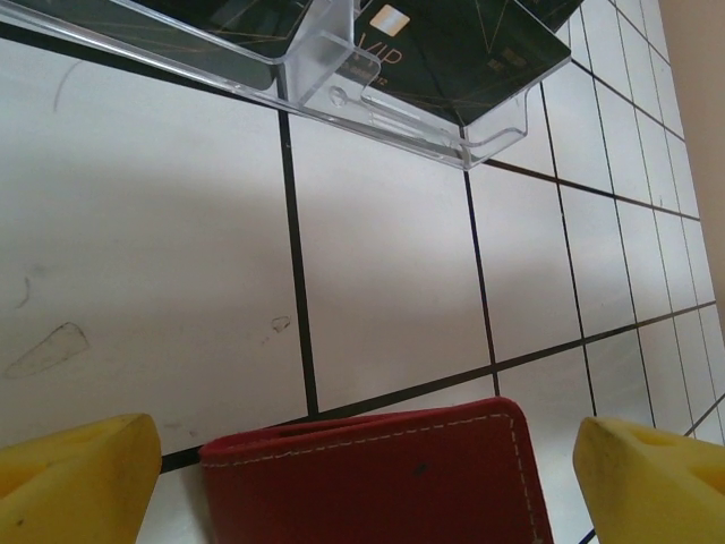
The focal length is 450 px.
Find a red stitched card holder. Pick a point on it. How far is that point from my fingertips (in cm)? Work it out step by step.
Where the fingertips would meet: pixel (367, 437), depth ~ 9.4 cm
Red stitched card holder: pixel (446, 475), depth ~ 9.4 cm
Ahead = object depth - fingertip depth = 9.4 - 9.4 = 0.0 cm
Right of the fingertips ~ 1.7 cm
Down from the fingertips ~ 0.8 cm
Straight-line distance = sqrt(ahead**2 + right**2 + down**2) = sqrt(0.0**2 + 1.7**2 + 0.8**2) = 1.9 cm
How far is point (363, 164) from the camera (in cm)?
16.6
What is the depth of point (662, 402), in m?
0.35
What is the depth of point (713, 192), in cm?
55.7
